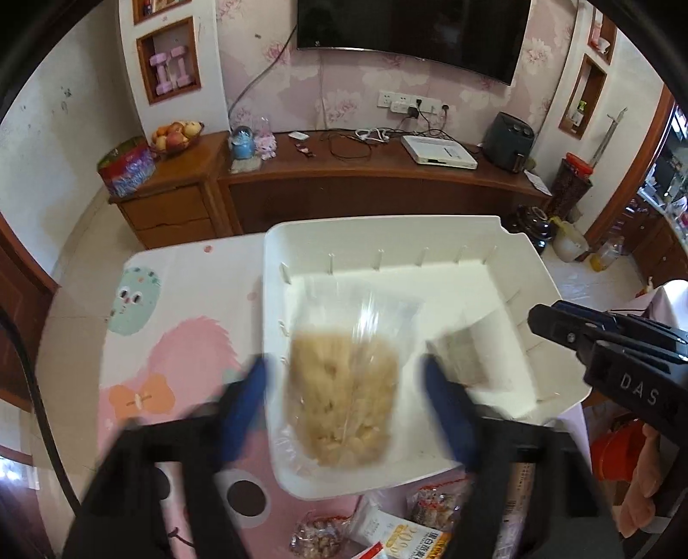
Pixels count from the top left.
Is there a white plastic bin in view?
Yes
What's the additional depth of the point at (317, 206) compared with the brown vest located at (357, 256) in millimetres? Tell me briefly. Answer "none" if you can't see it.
none
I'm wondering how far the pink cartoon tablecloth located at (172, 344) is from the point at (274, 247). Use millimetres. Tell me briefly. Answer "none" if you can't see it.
Straight-line distance, the point at (274, 247) to the pink cartoon tablecloth located at (172, 344): 177 millimeters.
